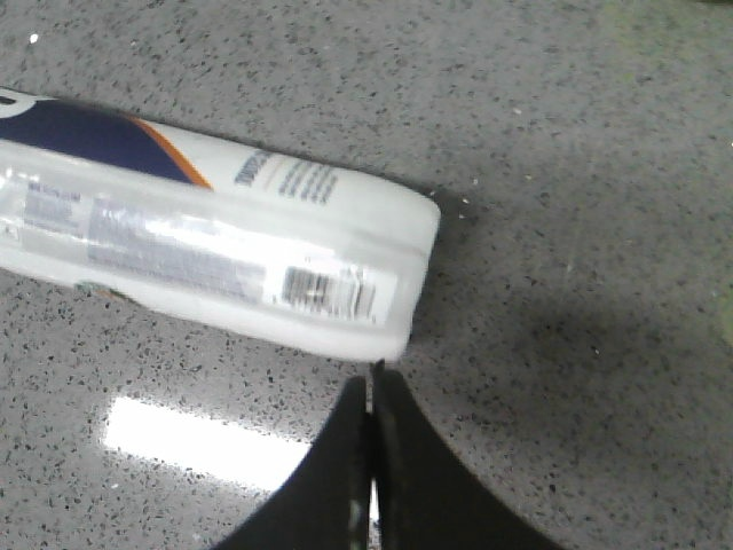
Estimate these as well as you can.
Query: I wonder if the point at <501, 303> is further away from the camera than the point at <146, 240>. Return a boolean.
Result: true
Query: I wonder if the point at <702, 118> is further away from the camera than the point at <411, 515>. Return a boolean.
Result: true
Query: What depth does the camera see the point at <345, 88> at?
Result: It's about 27.2 centimetres away.
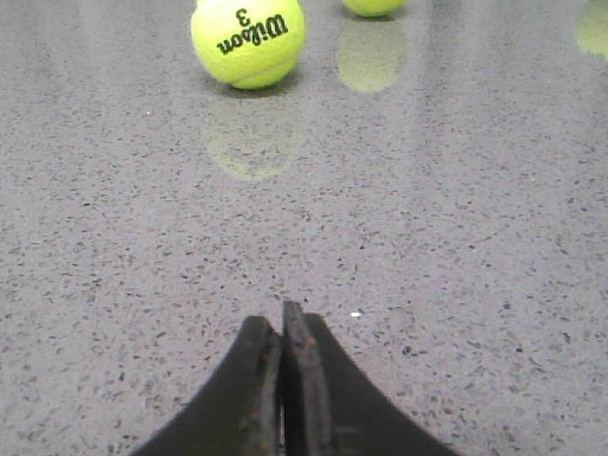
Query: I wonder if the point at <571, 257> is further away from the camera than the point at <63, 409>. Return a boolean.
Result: true
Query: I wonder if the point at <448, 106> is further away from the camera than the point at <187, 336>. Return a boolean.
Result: true
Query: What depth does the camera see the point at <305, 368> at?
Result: It's about 9.1 centimetres away.
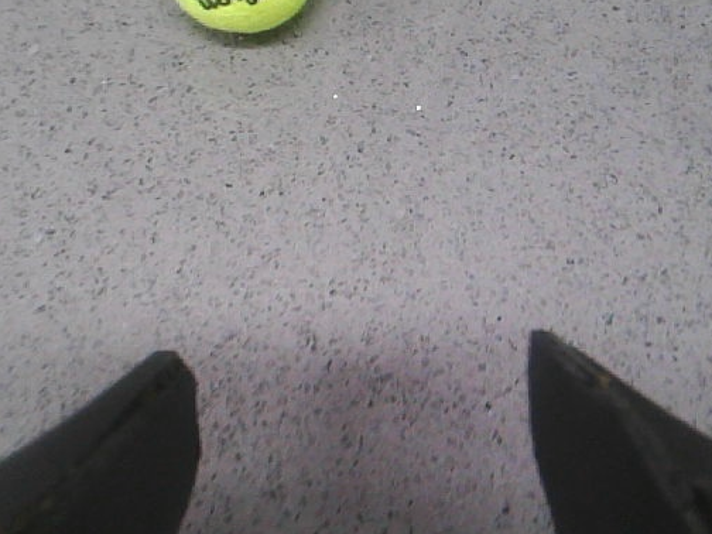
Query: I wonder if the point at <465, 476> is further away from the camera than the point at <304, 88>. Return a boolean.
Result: false
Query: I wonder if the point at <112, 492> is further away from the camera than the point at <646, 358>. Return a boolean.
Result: false
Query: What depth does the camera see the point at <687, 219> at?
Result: It's about 27.8 centimetres away.
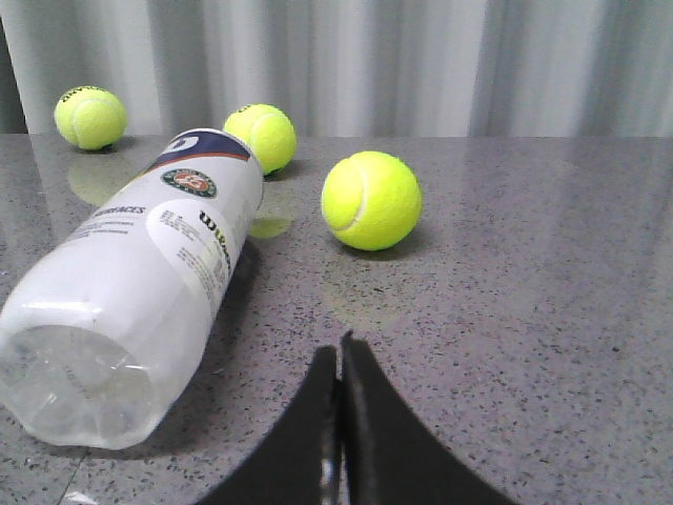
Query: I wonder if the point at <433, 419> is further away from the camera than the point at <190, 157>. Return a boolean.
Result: false
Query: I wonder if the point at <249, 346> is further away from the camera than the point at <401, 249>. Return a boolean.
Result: false
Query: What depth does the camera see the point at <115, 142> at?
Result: It's about 58.1 centimetres away.
